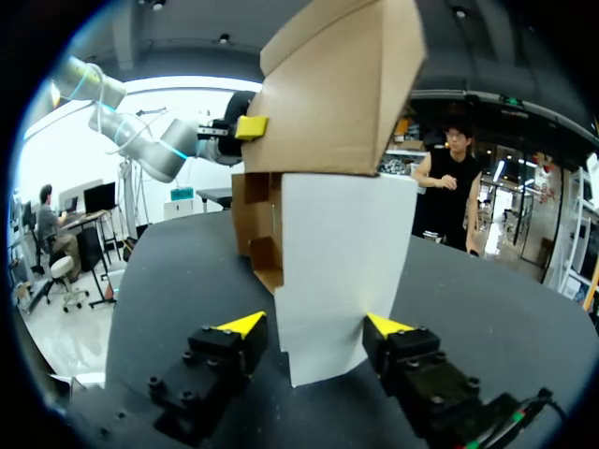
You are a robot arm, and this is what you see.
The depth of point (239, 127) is 6.9 inches.
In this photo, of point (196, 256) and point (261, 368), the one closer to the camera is point (261, 368).
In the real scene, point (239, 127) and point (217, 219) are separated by 18.3 inches, point to point.
